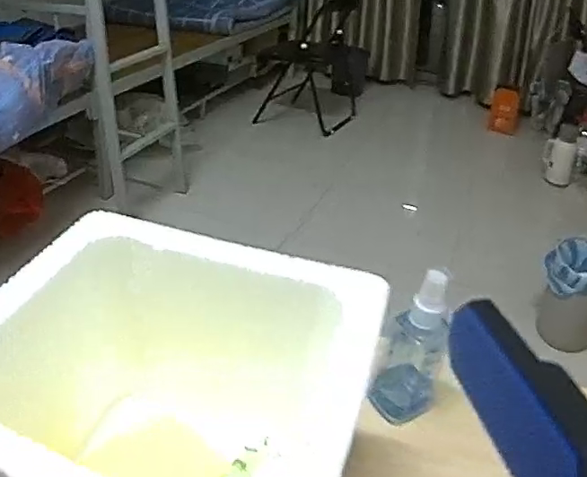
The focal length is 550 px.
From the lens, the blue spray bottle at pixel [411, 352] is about 14.7 in away.
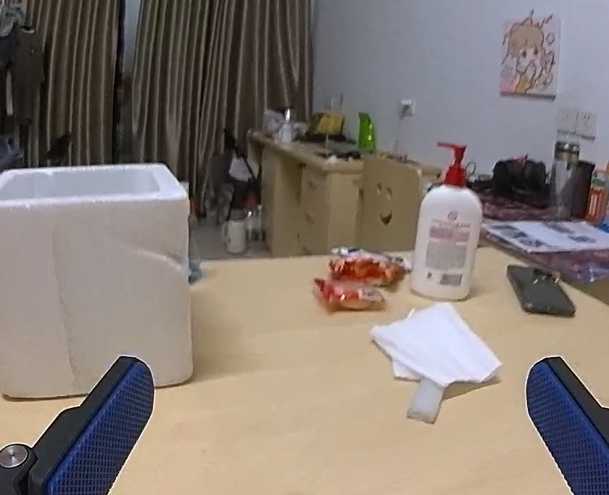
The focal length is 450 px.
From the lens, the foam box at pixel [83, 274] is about 11.5 in away.
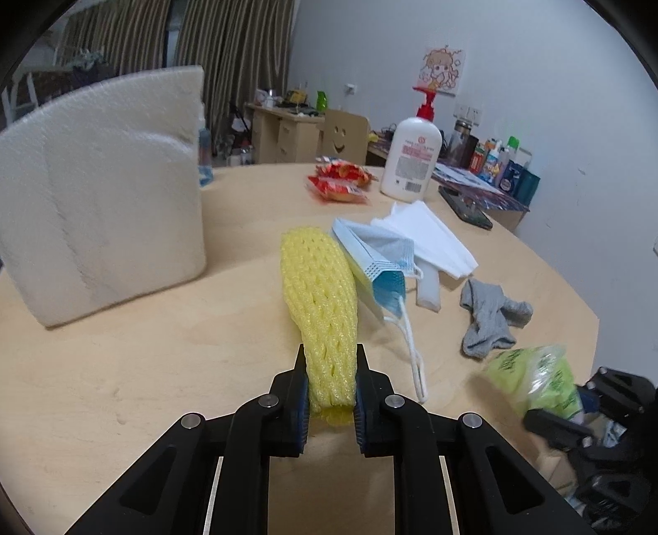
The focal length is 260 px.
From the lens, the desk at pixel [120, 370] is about 4.4 in away.
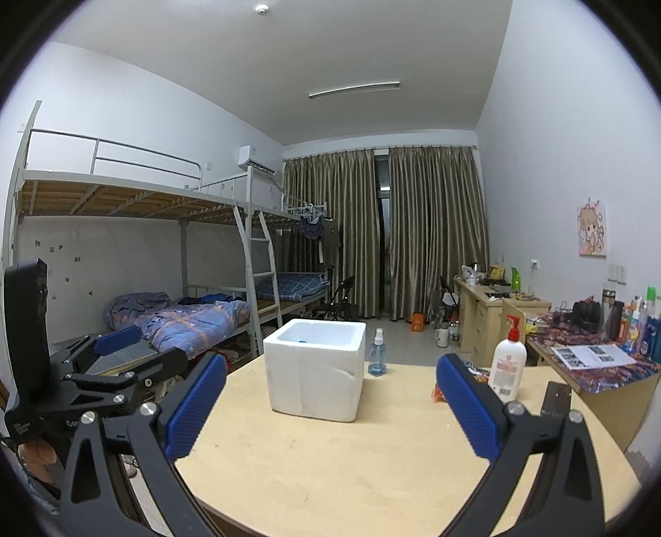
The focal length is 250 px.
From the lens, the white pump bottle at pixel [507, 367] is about 16.5 in away.
